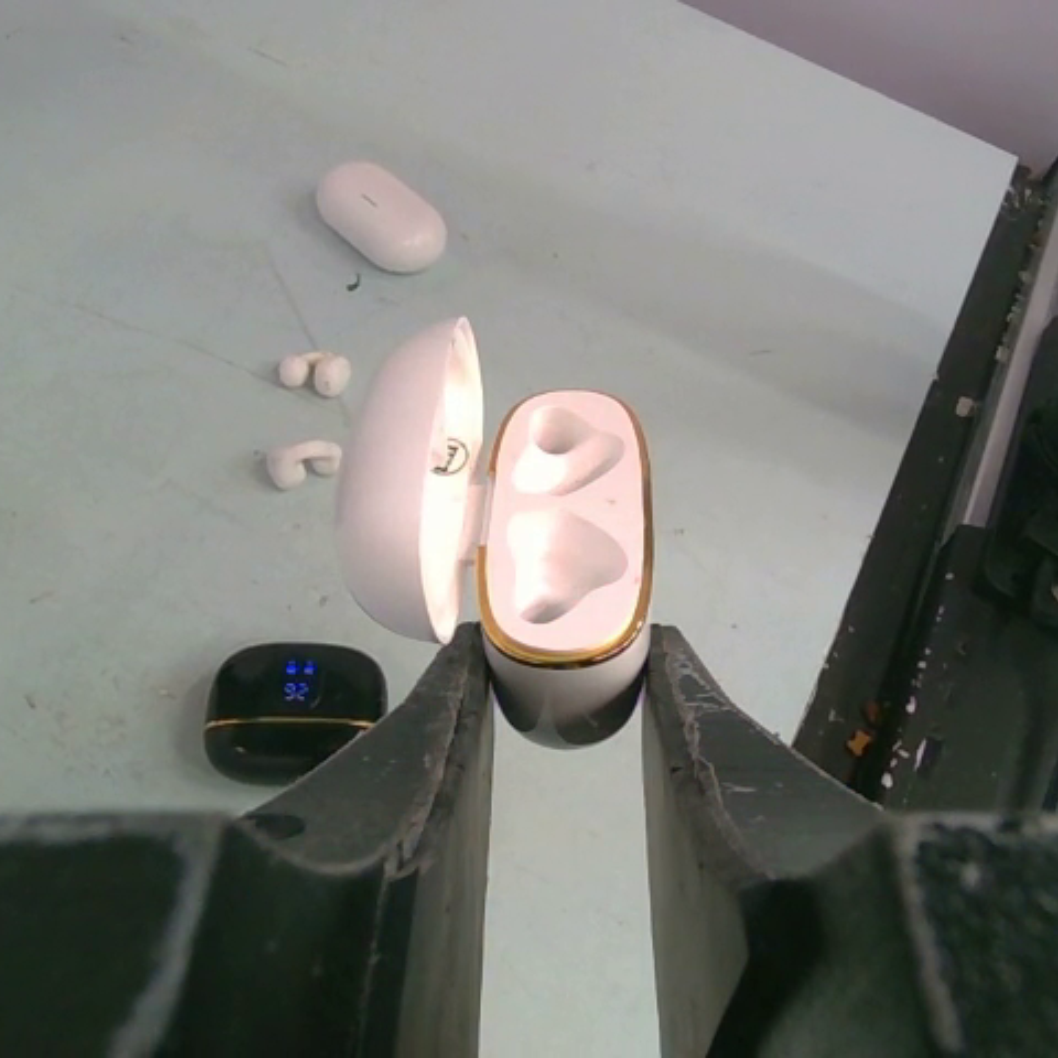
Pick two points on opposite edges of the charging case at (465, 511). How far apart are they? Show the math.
Real size ≈ 4.2 cm
Edge pixels: (344, 448), (647, 606)
Size in the image = √((647 - 344)² + (606 - 448)²) = 342 px
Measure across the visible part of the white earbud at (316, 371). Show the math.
Real size ≈ 2.8 cm
Edge pixels: (279, 362), (348, 379)
Size in the image = √((348 - 279)² + (379 - 362)²) = 71 px
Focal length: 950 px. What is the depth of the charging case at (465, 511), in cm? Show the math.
Depth = focal length · real size / size in the image = 950 · 4.2 / 342 = 11.7 cm
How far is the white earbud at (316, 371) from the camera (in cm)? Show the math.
Depth = focal length · real size / size in the image = 950 · 2.8 / 71 = 37.5 cm
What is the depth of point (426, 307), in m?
0.422
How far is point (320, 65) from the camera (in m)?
0.510
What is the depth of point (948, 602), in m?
0.381
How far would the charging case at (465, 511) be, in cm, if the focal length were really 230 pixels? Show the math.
Depth = focal length · real size / size in the image = 230 · 4.2 / 342 = 2.8 cm
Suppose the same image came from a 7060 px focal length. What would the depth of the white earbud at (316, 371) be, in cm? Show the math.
Depth = focal length · real size / size in the image = 7060 · 2.8 / 71 = 278.4 cm
